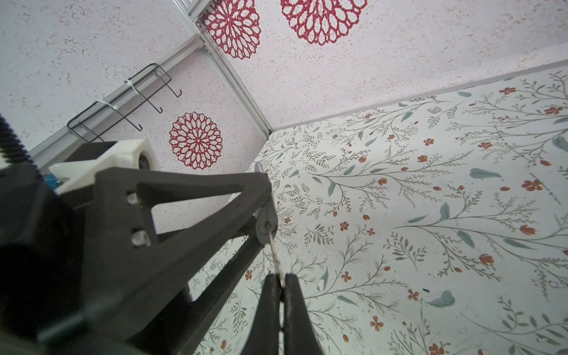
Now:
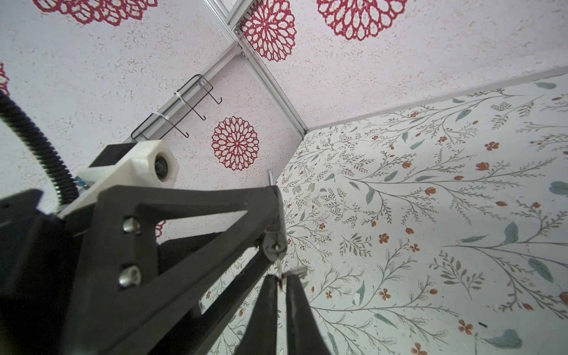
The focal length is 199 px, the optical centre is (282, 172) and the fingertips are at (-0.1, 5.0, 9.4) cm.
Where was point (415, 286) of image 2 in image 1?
[372, 265]
